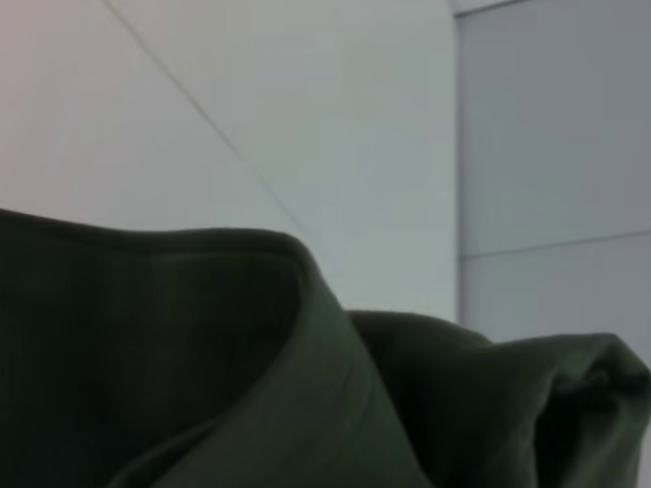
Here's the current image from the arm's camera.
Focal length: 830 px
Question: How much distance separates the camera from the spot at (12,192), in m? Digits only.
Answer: 0.320

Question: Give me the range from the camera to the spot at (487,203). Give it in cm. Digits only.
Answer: 104.9

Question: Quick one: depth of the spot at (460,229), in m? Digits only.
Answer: 1.047

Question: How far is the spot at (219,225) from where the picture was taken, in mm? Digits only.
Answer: 475

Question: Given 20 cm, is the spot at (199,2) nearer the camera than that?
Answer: no

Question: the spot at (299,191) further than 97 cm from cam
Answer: no

